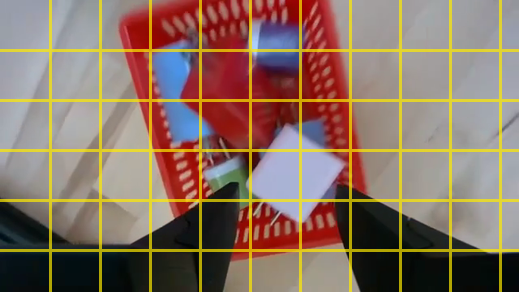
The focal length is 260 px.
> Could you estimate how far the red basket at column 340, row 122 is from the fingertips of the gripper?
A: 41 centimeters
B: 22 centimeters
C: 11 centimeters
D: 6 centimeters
D: 6 centimeters
